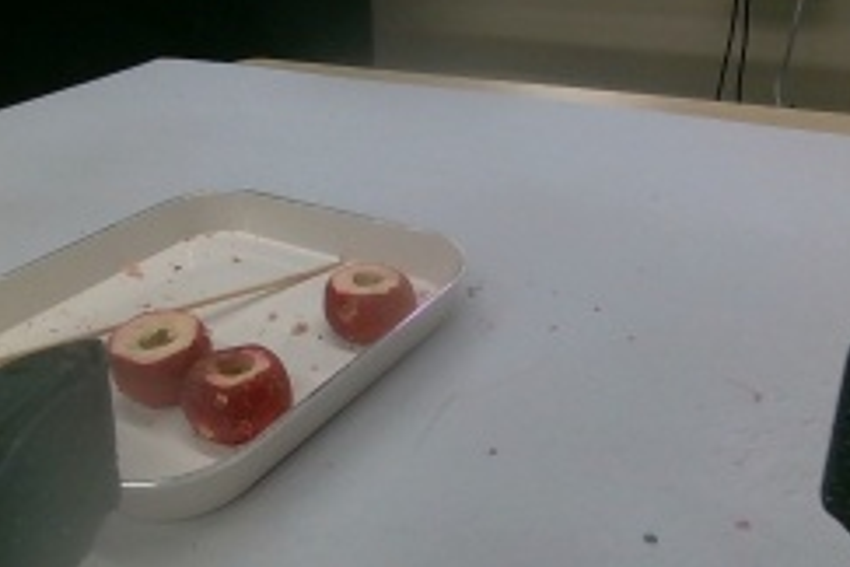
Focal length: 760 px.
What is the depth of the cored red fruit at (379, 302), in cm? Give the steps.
Actual span ~ 2.8 cm
Edges: (327, 302), (414, 302)
Apparent span = 414 - 327 = 87 px
Depth = focal length * actual span / apparent span = 760 * 2.8 / 87 = 24.5 cm
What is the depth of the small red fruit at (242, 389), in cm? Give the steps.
Actual span ~ 2.8 cm
Edges: (191, 415), (285, 369)
Apparent span = sqrt((285 - 191)**2 + (415 - 369)**2) = 105 px
Depth = focal length * actual span / apparent span = 760 * 2.8 / 105 = 20.3 cm
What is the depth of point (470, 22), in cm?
169.7
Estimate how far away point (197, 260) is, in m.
0.311
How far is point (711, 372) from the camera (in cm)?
22.2
